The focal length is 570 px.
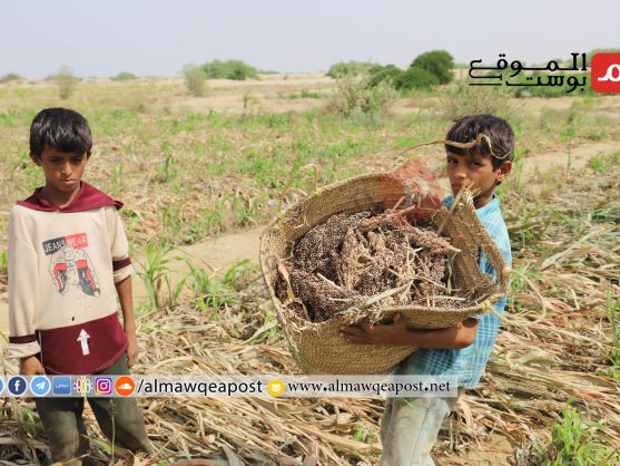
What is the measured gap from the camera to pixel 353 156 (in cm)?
912

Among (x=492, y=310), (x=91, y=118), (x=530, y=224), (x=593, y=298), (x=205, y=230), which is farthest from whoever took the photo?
(x=91, y=118)

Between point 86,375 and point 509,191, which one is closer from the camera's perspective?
point 86,375

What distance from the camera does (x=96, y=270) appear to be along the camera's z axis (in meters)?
1.88

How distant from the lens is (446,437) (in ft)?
8.24

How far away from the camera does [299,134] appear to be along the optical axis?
37.0 ft

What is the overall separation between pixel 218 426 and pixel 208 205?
430 centimetres

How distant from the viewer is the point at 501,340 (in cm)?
306

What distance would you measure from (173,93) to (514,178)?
2791cm

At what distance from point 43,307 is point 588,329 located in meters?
2.79

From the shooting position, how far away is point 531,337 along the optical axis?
3170mm

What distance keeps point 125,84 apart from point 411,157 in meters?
50.8

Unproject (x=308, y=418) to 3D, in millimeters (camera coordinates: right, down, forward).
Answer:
(-5, 824, 2531)

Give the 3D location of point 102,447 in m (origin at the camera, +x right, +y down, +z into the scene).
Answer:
(-0.82, 0.85, 2.24)

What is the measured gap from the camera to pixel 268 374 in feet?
9.02

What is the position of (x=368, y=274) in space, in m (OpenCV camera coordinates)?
(0.17, 0.12, 1.61)

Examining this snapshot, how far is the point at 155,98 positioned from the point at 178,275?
22338 millimetres

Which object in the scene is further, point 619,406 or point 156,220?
point 156,220

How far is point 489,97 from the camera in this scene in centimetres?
1340

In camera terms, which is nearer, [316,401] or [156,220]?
[316,401]

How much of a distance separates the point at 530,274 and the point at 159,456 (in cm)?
250

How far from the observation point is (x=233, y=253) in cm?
518

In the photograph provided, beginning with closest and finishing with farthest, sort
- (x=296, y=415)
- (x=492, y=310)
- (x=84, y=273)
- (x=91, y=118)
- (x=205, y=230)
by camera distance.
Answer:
(x=492, y=310) → (x=84, y=273) → (x=296, y=415) → (x=205, y=230) → (x=91, y=118)
